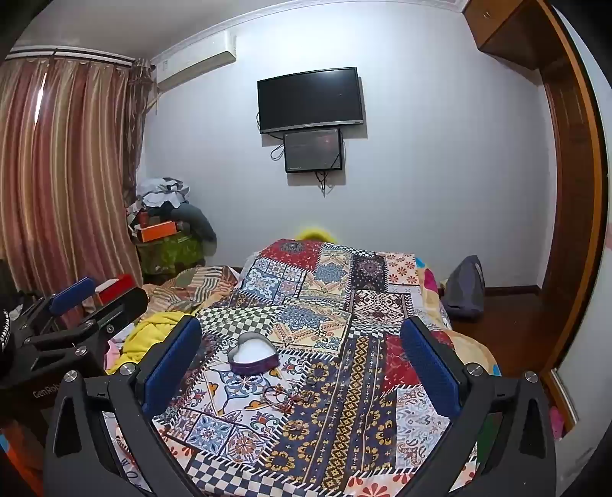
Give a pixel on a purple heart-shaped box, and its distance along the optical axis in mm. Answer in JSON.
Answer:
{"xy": [253, 354], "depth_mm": 445}

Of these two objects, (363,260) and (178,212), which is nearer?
(363,260)

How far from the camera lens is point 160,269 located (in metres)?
1.65

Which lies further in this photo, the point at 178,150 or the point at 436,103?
the point at 178,150

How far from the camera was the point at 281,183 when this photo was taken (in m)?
1.68

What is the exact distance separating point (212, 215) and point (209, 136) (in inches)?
26.90

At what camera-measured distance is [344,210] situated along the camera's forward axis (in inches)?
63.88

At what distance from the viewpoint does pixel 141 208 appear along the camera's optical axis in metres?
1.64

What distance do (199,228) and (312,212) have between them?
918mm

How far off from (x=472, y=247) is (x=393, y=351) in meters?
1.52

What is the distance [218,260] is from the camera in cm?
204.3

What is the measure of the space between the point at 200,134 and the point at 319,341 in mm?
1924

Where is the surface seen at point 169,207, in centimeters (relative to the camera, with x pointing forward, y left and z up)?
(160.3, 98.8, 35.2)

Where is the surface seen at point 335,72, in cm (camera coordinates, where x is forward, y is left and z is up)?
(125.1, -25.3, 122.4)

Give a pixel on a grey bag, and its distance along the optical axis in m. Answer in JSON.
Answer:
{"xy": [465, 287], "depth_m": 1.267}

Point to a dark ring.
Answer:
[312,379]

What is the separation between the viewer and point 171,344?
0.08 meters

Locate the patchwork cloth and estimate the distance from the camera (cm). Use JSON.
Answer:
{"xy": [344, 401], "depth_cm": 34.3}

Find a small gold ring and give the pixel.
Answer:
[295,425]

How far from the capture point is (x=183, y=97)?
1632 millimetres

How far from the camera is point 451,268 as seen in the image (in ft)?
5.01

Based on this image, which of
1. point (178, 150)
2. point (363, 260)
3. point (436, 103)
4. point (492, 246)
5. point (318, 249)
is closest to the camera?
point (363, 260)
